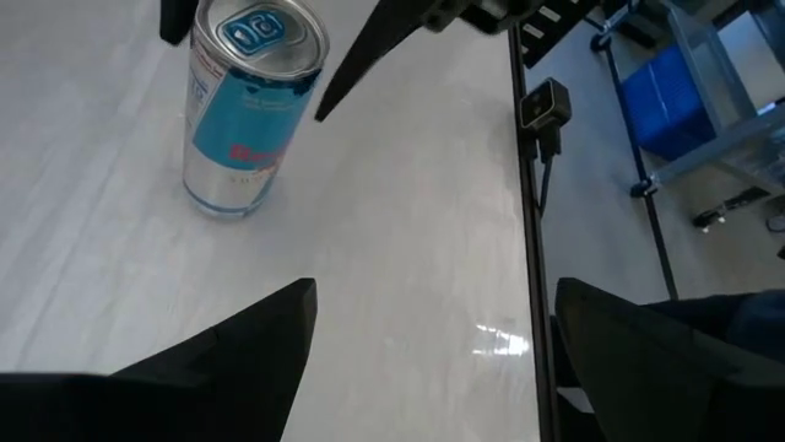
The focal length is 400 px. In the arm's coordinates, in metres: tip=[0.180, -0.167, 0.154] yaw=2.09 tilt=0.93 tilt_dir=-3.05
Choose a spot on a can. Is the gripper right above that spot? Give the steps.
Can: pixel (260, 44)
Spot straight below the gripper: (281, 366)
Offset right in the picture ≈ -0.056 m
Offset up in the picture ≈ 0.098 m
Picture right, in the arm's axes = (cos(yaw), sin(yaw)) = (cos(2.09), sin(2.09)) = (-0.496, 0.868)
Picture up, in the arm's axes = (-sin(yaw), cos(yaw)) = (-0.868, -0.496)
Move = offset right * picture right + offset up * picture up = -0.056 * (-0.496, 0.868) + 0.098 * (-0.868, -0.496) = (-0.057, -0.097) m
New position = tip + move = (0.180, -0.167) + (-0.057, -0.097) = (0.123, -0.264) m
Distance to move = sqrt((-0.057)^2 + (-0.097)^2) = 0.113 m
Lined up (within 0.02 m)? 0.113 >= 0.02, so no
